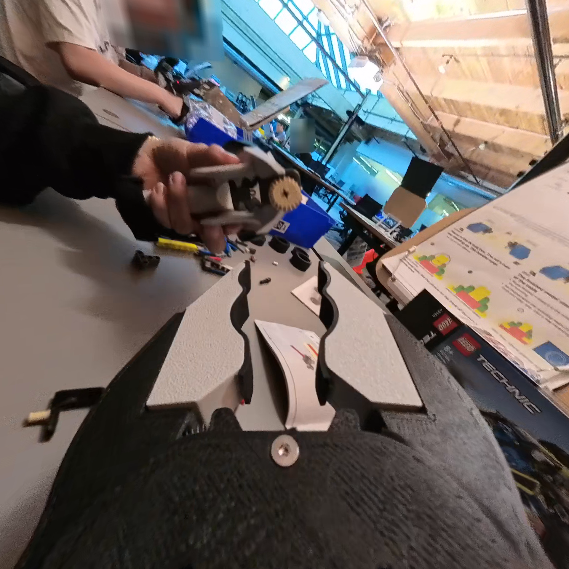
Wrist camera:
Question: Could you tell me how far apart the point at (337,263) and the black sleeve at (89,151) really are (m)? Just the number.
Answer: 0.613

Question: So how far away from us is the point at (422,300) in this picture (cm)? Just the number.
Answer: 31.6

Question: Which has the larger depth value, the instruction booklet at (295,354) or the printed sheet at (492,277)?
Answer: printed sheet

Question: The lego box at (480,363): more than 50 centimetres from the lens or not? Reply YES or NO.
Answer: NO

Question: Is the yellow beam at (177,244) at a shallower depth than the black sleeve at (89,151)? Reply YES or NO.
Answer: NO

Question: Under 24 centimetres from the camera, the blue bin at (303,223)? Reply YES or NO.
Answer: NO

